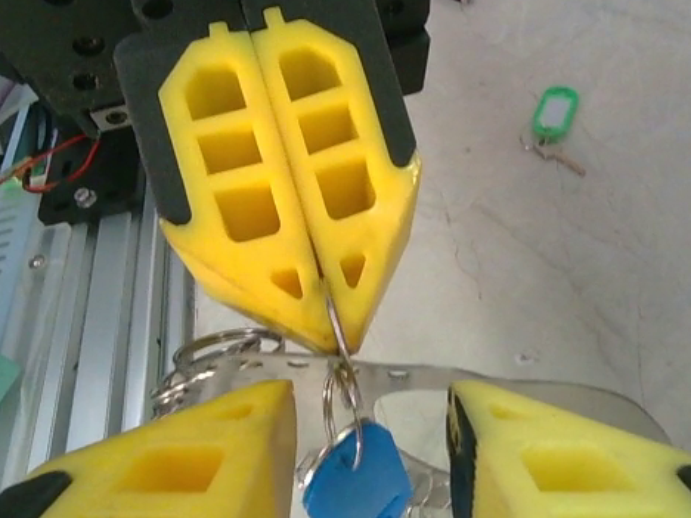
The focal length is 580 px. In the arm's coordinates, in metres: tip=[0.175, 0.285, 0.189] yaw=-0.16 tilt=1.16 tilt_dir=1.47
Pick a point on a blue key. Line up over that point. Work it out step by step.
Blue key: pixel (356, 492)
Where the gripper would land: (381, 436)
Offset right in the picture ~ -0.005 m
Offset up in the picture ~ -0.009 m
Picture right, in the arm's axes = (cos(yaw), sin(yaw)) = (cos(-0.16), sin(-0.16)) = (0.987, -0.159)
Picture up, in the arm's axes = (-sin(yaw), cos(yaw)) = (0.159, 0.987)
Move = offset right * picture right + offset up * picture up = -0.005 * (0.987, -0.159) + (-0.009) * (0.159, 0.987) = (-0.006, -0.008) m
New position = tip + move = (0.175, 0.285) + (-0.006, -0.008) = (0.169, 0.277) m
Distance to move = sqrt((-0.006)**2 + (-0.008)**2) = 0.010 m
Already lined up (within 0.02 m)? 0.010 < 0.02, so yes
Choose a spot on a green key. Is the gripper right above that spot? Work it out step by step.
Green key: pixel (554, 115)
Where the gripper would land: (381, 436)
Offset right in the picture ~ 0.096 m
Offset up in the picture ~ 0.234 m
Picture right, in the arm's axes = (cos(yaw), sin(yaw)) = (cos(-0.16), sin(-0.16)) = (0.987, -0.159)
Picture up, in the arm's axes = (-sin(yaw), cos(yaw)) = (0.159, 0.987)
Move = offset right * picture right + offset up * picture up = 0.096 * (0.987, -0.159) + 0.234 * (0.159, 0.987) = (0.132, 0.216) m
New position = tip + move = (0.175, 0.285) + (0.132, 0.216) = (0.307, 0.501) m
Distance to move = sqrt(0.132**2 + 0.216**2) = 0.253 m
Lined up (within 0.02 m)? 0.253 >= 0.02, so no
